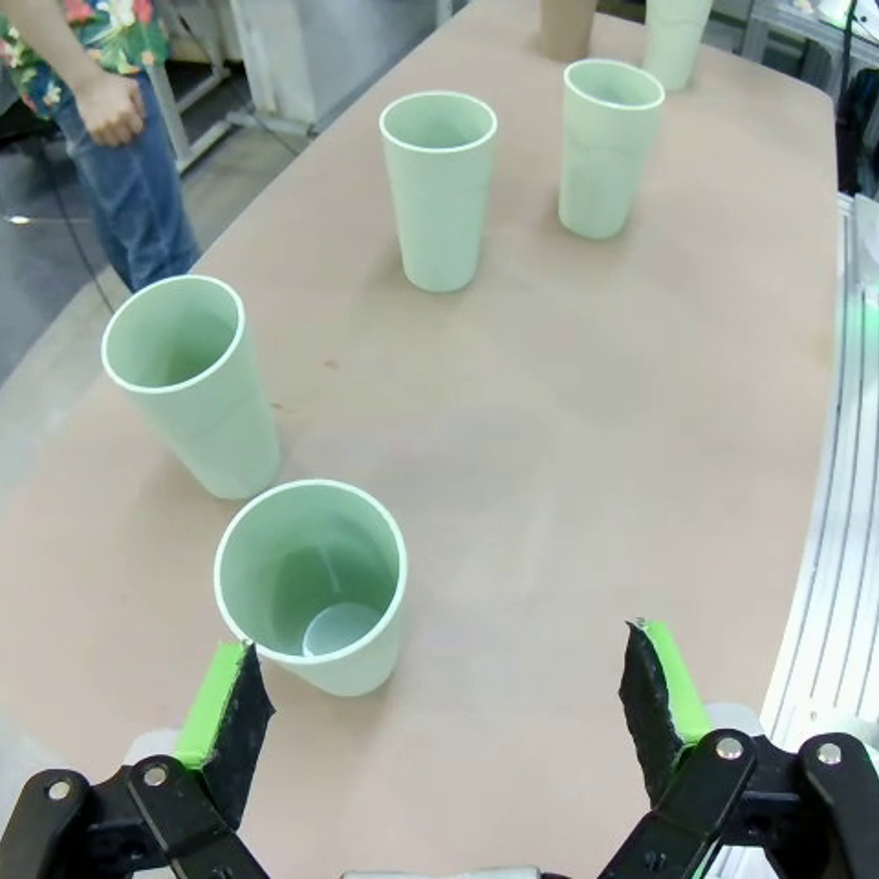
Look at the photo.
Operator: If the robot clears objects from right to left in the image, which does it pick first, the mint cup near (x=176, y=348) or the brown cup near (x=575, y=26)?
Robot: the brown cup
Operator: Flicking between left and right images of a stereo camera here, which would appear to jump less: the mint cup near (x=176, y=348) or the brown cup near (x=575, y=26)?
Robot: the brown cup
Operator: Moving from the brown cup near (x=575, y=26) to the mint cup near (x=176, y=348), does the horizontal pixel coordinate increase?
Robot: no
